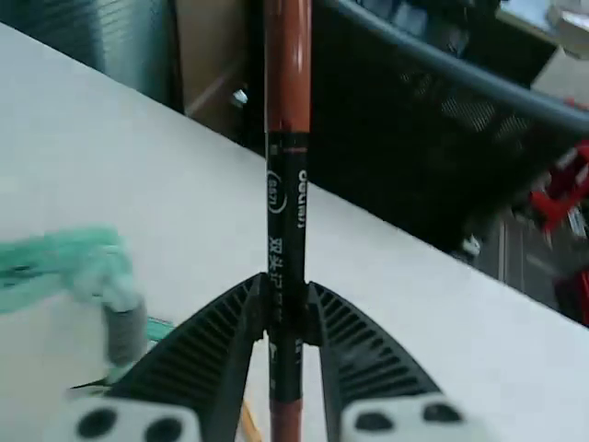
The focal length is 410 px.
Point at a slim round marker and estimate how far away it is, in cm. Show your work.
Location: (287, 138)
Edge pixels: (267, 221), (306, 221)
Size in the image = 306 - 267 = 39 px
Physical size: about 1.2 cm
Depth = focal length * physical size / size in the image = 410 * 1.2 / 39 = 12.6 cm
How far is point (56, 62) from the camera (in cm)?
50.2
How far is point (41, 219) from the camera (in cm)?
37.9
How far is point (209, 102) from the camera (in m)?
1.423
